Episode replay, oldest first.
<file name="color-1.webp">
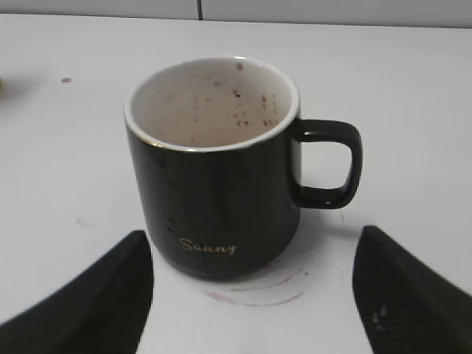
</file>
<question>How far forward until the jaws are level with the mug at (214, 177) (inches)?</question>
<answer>approx. 1.9 inches</answer>
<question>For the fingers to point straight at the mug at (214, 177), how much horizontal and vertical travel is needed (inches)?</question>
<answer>left by 0.6 inches; up by 0.3 inches</answer>
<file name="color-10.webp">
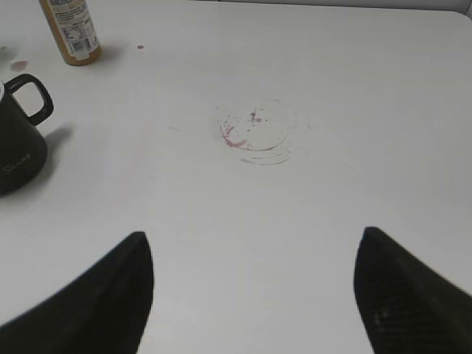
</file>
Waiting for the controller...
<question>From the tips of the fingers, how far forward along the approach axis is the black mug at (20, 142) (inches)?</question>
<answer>approx. 10.5 inches</answer>
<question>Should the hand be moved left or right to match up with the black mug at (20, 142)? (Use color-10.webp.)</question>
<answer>left</answer>
